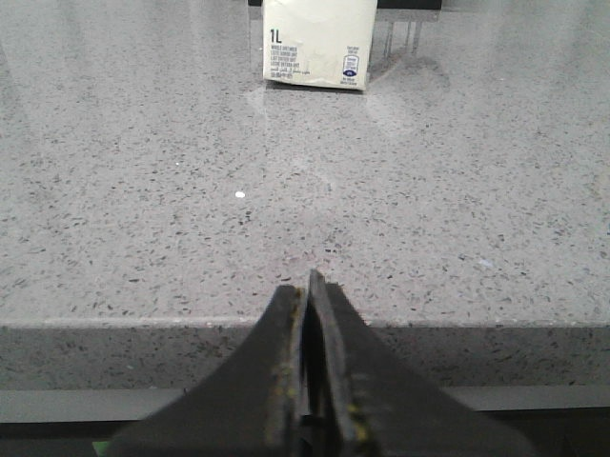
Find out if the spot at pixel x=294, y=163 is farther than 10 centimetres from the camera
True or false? true
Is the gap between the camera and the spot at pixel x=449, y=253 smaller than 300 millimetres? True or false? true
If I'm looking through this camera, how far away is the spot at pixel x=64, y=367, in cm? approximately 16.8 centimetres
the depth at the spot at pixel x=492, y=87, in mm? approximately 357 millimetres
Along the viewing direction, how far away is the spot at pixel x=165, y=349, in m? approximately 0.167 metres
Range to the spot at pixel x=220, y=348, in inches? approximately 6.6 inches
